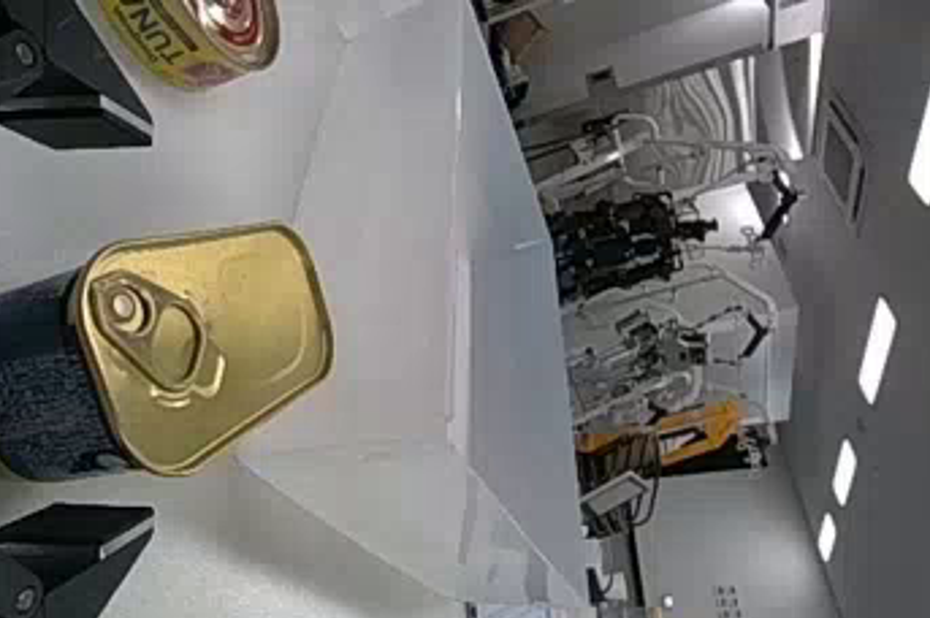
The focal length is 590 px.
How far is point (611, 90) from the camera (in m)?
4.731
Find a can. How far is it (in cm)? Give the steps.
Pixel: (126, 361)
Edges: (104, 251), (194, 466)
Size in pixels = √((194 - 104)² + (466 - 251)²) = 233 px
Actual size ≈ 5.4 cm
Depth = focal length × actual size / size in pixels = 590 × 5.4 / 233 = 13.7 cm
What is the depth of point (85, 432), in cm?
12.7
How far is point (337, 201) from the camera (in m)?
0.288
